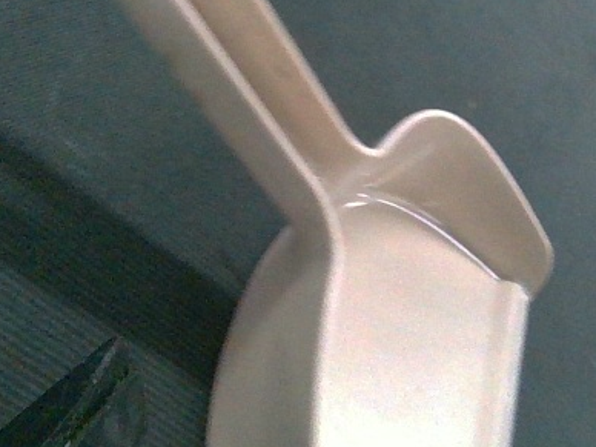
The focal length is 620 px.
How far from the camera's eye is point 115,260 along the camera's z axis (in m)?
0.199

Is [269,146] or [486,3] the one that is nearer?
[269,146]

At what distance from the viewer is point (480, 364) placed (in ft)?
0.967

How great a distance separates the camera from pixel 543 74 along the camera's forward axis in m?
0.537

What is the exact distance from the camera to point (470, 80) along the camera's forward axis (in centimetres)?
42.7

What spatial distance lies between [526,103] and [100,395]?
0.462 metres

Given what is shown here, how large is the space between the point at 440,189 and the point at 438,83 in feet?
0.421

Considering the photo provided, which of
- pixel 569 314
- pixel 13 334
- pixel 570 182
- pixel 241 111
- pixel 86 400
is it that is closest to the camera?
pixel 86 400

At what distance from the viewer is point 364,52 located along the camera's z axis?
1.131 feet

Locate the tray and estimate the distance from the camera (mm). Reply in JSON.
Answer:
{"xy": [375, 383], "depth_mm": 248}

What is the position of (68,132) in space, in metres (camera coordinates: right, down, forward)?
(-0.074, -0.029, 0.204)

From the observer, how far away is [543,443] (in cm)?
31.0

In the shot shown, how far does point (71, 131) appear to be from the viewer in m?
0.205

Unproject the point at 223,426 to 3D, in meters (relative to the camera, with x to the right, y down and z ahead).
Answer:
(-0.022, 0.060, 0.189)

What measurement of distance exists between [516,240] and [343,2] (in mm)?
167

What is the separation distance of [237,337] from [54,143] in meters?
0.085

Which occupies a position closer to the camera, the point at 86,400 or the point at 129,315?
the point at 86,400

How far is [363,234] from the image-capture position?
27.4 centimetres
